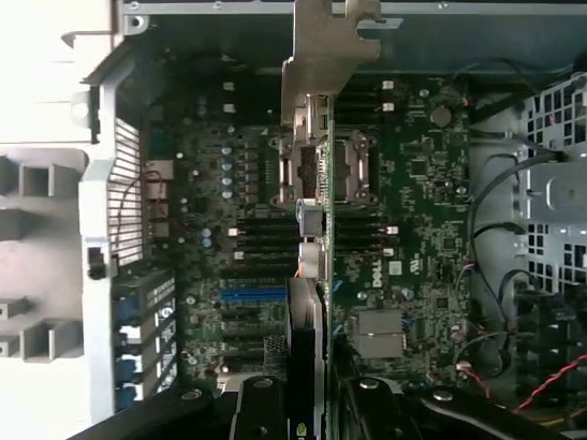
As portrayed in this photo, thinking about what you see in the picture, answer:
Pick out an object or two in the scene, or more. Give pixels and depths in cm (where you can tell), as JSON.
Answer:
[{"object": "gpu", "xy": [317, 229]}, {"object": "green motherboard", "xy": [419, 239], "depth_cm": 41.1}]

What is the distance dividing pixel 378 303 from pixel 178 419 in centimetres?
34.1

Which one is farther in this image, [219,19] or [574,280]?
[574,280]

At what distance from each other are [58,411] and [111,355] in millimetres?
231

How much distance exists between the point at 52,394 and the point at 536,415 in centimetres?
44.3

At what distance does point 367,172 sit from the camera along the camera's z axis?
15.97 inches

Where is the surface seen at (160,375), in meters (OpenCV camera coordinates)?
(-0.110, 0.128, 0.344)

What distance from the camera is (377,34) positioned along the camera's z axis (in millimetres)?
315

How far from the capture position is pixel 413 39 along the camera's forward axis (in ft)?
1.070

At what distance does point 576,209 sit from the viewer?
336 millimetres

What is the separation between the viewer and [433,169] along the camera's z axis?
1.349 ft

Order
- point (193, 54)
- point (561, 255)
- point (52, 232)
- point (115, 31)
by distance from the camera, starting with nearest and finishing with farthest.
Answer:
point (115, 31) → point (193, 54) → point (561, 255) → point (52, 232)

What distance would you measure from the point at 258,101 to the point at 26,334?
0.301 m

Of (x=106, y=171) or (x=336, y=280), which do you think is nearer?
(x=106, y=171)

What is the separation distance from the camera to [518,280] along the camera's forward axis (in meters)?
0.427

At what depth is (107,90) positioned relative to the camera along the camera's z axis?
0.266m

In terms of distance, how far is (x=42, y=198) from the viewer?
41.2 cm

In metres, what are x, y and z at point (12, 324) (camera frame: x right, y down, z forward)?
(-0.277, 0.103, 0.408)
